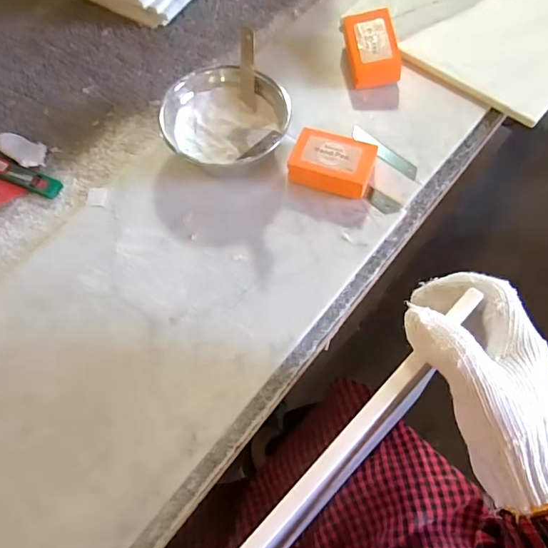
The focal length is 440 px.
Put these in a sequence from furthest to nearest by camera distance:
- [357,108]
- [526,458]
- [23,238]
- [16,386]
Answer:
1. [357,108]
2. [23,238]
3. [16,386]
4. [526,458]

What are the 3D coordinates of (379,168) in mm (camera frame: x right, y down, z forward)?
(130, -124, 543)

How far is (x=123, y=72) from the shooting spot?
25.81 inches

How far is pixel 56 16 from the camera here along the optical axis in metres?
0.722

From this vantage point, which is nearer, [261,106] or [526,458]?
[526,458]

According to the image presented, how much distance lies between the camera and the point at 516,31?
0.624 metres

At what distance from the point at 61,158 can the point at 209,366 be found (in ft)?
1.123

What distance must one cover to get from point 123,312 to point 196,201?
0.156 metres

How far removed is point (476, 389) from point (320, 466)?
97 mm

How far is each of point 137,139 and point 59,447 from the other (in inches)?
15.11

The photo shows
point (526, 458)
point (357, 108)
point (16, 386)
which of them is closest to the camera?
point (526, 458)

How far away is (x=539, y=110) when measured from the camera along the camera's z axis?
1.828 ft

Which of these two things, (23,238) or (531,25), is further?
(531,25)

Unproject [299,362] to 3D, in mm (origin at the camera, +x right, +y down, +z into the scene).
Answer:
(27, 95, 450)

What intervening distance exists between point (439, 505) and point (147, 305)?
0.379m

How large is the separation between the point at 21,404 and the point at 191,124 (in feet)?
1.197

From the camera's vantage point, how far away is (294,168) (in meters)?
0.515

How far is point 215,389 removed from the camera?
0.429 m

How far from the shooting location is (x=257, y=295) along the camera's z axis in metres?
0.475

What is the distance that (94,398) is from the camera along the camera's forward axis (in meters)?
0.430

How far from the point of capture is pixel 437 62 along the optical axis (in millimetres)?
605

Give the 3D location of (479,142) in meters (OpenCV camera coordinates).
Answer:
(0.264, -0.164, 0.572)

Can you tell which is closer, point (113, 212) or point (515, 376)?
point (515, 376)
